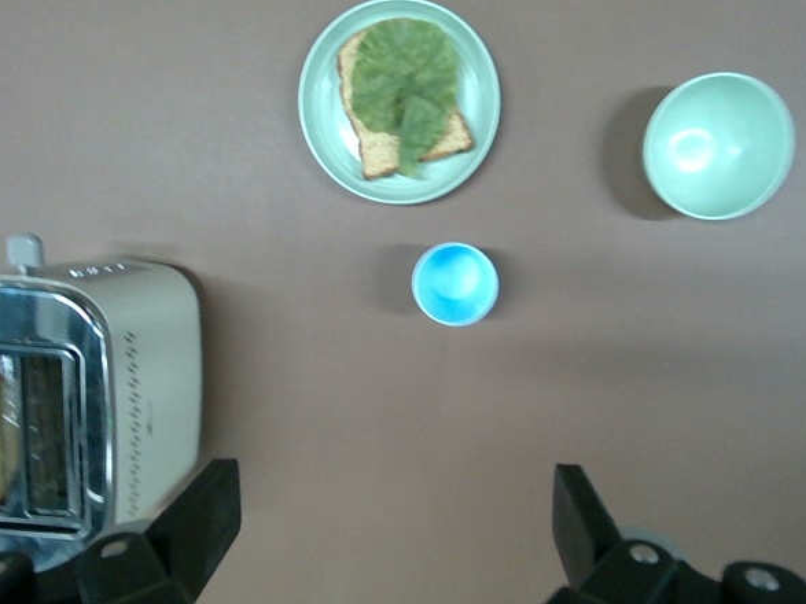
For the toaster to be centred across the width of the image, it must move to the right.
Along the image's vertical axis, the toaster is displaced from the plate at pixel column 331, row 137 in this direction: down.
If the plate at pixel column 331, row 137 were picked up and set down at the toaster, it would have traveled across the image to the left.
